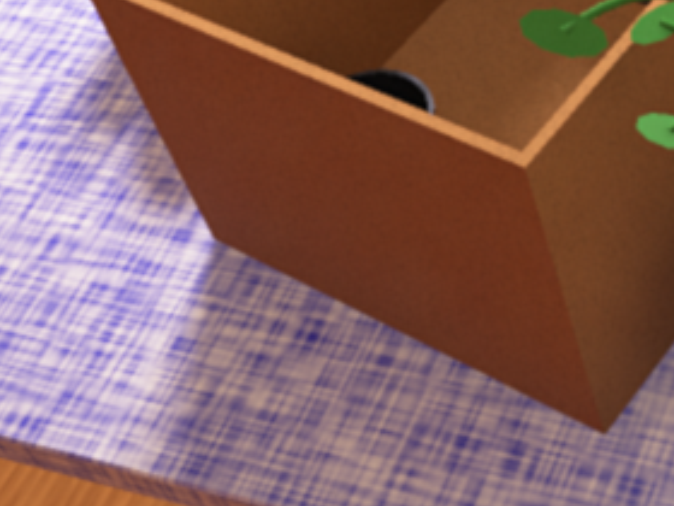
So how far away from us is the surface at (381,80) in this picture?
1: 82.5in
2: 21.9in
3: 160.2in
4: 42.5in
4
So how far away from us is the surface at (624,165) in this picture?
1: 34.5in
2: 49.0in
1
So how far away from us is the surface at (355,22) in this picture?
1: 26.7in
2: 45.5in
2
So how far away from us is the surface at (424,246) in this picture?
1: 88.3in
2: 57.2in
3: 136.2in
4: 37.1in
4
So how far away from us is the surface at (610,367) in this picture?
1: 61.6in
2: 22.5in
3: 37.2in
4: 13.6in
3
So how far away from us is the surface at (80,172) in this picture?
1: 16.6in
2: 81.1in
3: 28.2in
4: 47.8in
4
